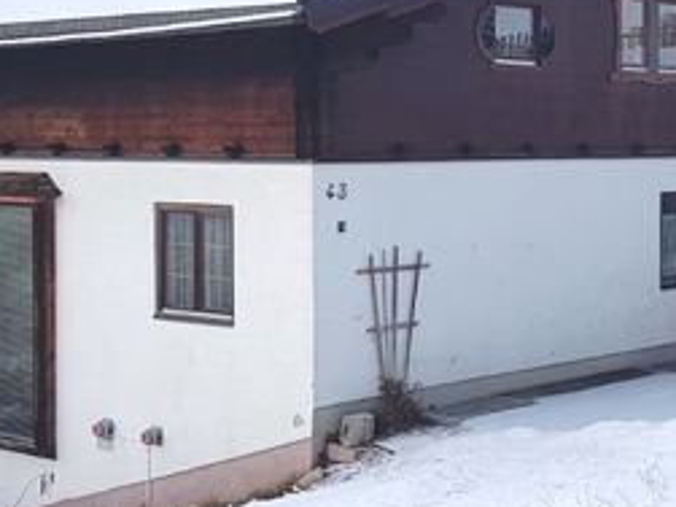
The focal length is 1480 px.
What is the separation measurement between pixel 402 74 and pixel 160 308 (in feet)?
9.75

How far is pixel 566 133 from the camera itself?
14.1m

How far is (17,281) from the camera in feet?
48.1

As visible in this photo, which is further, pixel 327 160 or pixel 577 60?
pixel 577 60

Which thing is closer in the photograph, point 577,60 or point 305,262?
point 305,262

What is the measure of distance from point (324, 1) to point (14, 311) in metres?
5.75

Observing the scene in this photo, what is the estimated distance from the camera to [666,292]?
15.3 meters

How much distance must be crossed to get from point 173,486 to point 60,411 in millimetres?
1828

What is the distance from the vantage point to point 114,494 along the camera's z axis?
45.9 ft

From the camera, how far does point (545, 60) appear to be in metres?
13.8

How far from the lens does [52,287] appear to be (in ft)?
46.9

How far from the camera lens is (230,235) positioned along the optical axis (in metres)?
12.6

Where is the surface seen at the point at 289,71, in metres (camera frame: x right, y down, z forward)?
(-0.39, -1.46, 11.88)

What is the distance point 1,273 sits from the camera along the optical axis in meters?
14.8

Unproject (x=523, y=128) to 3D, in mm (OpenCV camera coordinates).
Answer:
(1729, -1164, 13663)

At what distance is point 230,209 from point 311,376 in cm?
162

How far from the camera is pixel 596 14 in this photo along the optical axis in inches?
566

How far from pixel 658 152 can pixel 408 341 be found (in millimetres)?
4168

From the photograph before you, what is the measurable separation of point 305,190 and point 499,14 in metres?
2.90

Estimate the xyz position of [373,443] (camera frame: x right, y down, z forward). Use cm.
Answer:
(29, 151, 1193)
